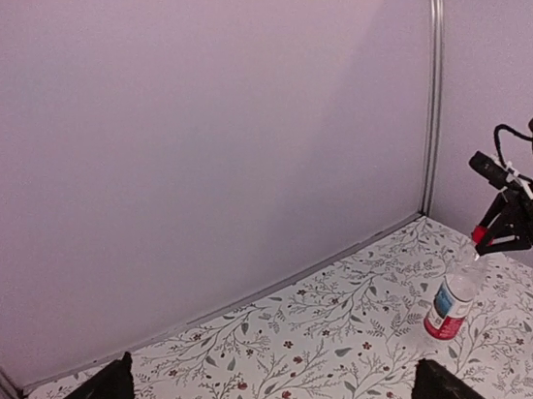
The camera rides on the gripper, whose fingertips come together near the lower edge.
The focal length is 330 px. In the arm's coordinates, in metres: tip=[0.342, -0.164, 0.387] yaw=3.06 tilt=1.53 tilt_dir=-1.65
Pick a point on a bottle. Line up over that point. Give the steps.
Bottle: pixel (465, 273)
Spot straight below the gripper: below the picture
Offset right in the picture ≈ 0.269 m
Offset up in the picture ≈ 0.271 m
Picture right, in the arm's axes = (cos(yaw), sin(yaw)) = (cos(3.06), sin(3.06)) = (-0.997, 0.082)
Picture up, in the arm's axes = (-sin(yaw), cos(yaw)) = (-0.082, -0.997)
Move = offset right × picture right + offset up × picture up = 0.269 × (-0.997, 0.082) + 0.271 × (-0.082, -0.997) = (-0.290, -0.248) m
Target = tip + move = (0.342, -0.164) + (-0.290, -0.248) = (0.052, -0.412) m
Distance to move = √((-0.290)² + (-0.248)²) = 0.382 m
Lined up to begin with (within 0.02 m)? 0.382 ≥ 0.02, so no
